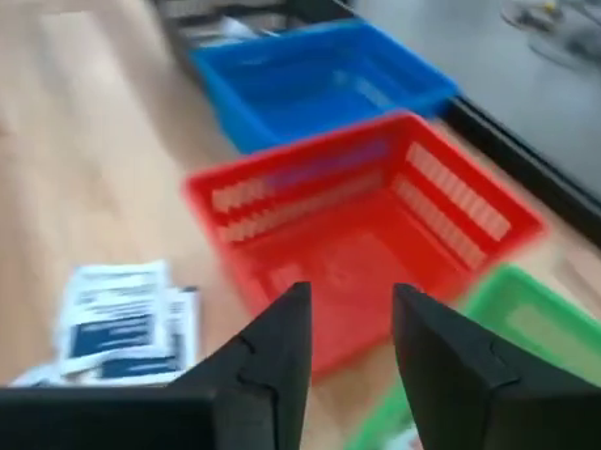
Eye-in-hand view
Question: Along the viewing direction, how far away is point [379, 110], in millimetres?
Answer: 356

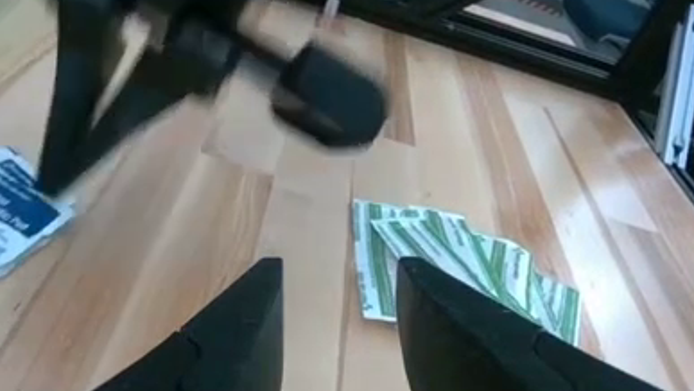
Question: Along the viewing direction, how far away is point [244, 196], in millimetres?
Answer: 298

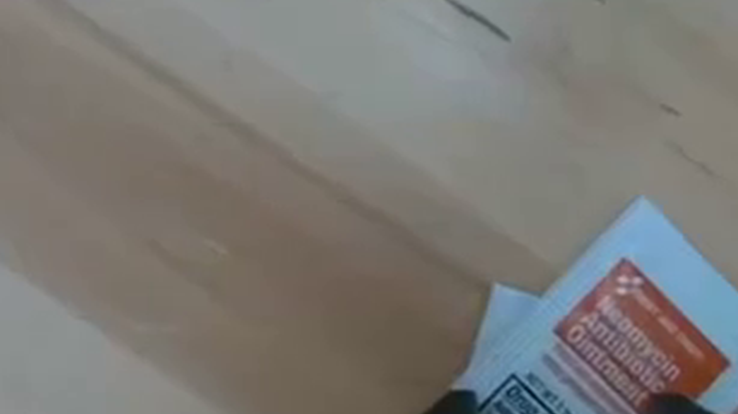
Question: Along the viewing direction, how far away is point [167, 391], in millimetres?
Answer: 119

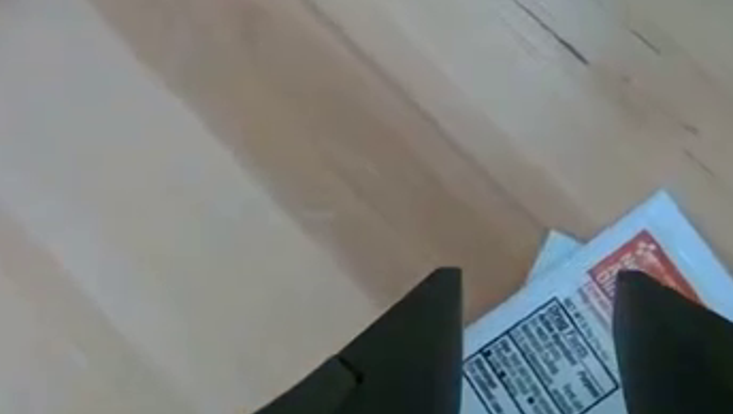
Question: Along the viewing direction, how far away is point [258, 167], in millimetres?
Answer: 151

